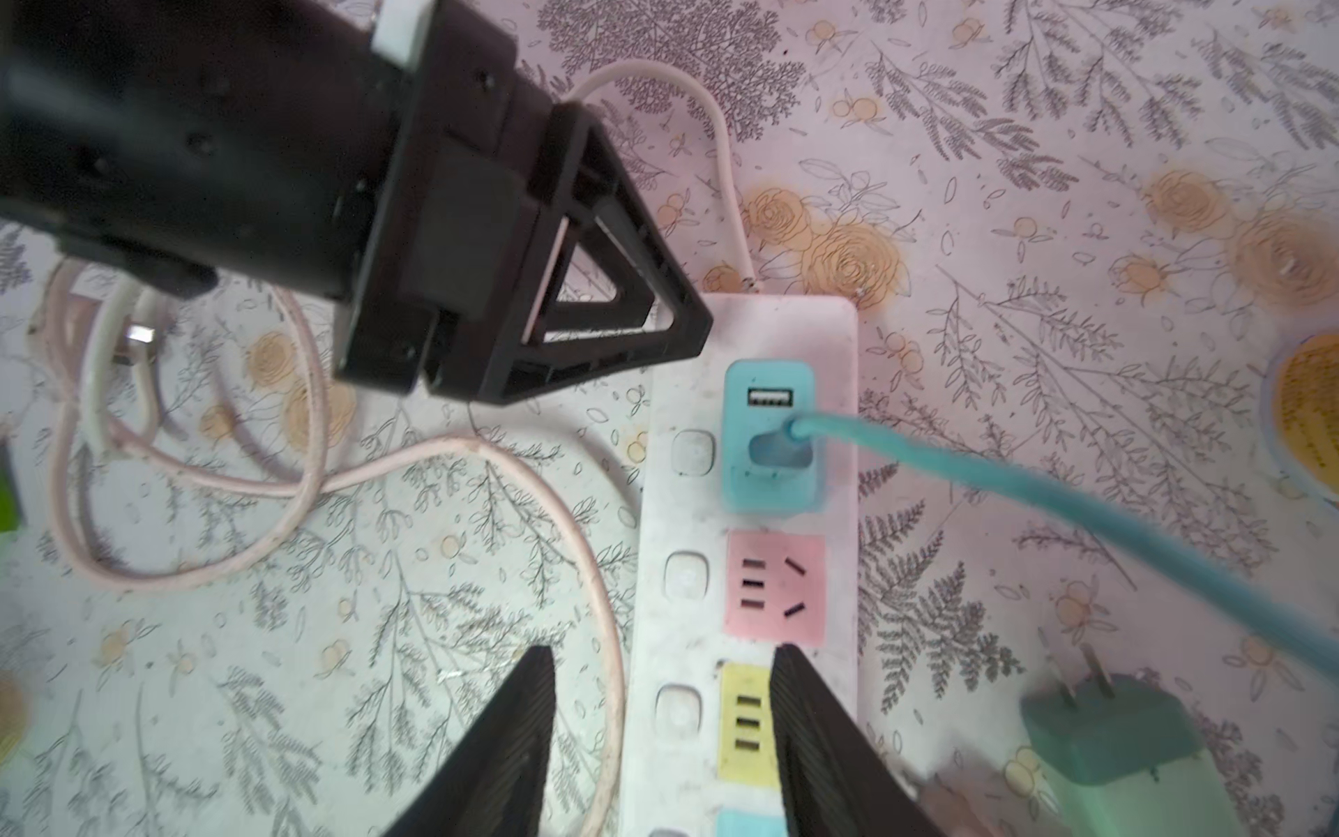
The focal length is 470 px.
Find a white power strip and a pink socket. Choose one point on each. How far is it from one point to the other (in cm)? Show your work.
White power strip: pixel (840, 342), depth ≈ 17.7 cm
Pink socket: pixel (774, 589), depth ≈ 16.5 cm
Difference in the image plane ≈ 8.7 cm
Depth difference = 17.7 − 16.5 = 1.2 cm
Distance = √(difference in the image plane² + depth difference²) = √(8.7² + 1.2²) = 8.8 cm
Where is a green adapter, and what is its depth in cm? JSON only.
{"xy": [1108, 733], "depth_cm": 15.1}
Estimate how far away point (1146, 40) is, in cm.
21.7
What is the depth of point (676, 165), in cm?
23.4
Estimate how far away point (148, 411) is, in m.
0.238
